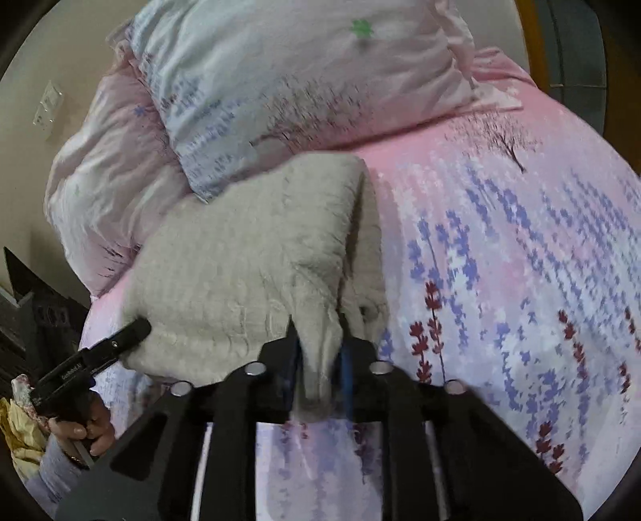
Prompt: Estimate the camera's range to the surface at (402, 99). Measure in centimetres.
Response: 20

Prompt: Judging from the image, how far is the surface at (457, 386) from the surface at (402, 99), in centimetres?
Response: 24

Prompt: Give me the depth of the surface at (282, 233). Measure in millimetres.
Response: 135

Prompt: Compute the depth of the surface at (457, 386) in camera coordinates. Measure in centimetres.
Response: 6

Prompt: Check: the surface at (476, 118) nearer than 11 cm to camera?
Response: nope

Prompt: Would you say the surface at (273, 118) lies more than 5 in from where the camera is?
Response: yep

